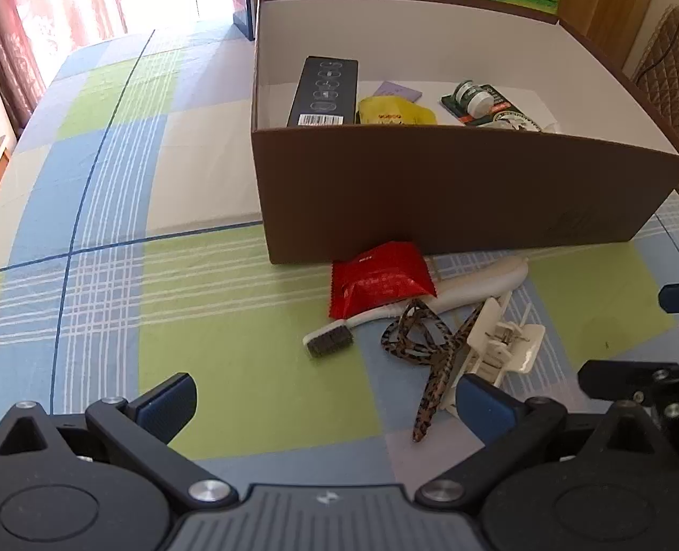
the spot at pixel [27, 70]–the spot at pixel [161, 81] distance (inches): 47.9
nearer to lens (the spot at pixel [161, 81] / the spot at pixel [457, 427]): spot at pixel [457, 427]
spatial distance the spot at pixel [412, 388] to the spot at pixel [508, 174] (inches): 5.7
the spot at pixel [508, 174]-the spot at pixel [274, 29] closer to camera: spot at pixel [508, 174]
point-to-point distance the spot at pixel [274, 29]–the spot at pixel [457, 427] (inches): 15.2
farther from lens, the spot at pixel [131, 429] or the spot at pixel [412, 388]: spot at pixel [412, 388]
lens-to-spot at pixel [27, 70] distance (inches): 38.8
